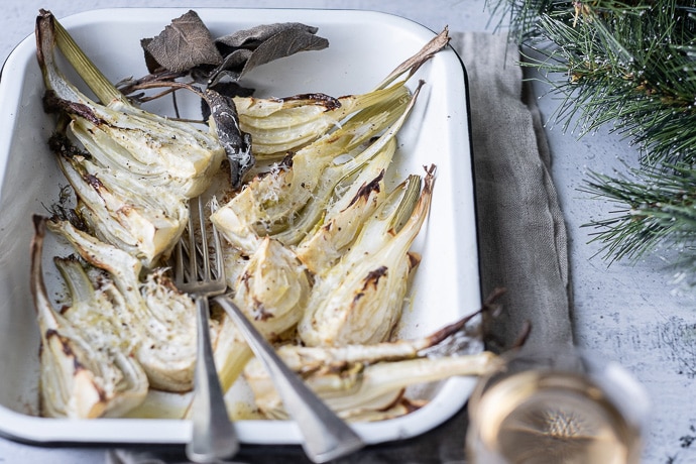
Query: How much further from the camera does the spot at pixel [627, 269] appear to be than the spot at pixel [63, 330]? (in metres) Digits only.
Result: 0.115
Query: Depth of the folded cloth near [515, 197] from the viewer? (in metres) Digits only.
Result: 0.893
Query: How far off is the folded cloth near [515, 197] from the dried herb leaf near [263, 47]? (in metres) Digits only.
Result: 0.211
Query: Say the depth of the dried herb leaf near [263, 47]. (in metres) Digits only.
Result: 0.886
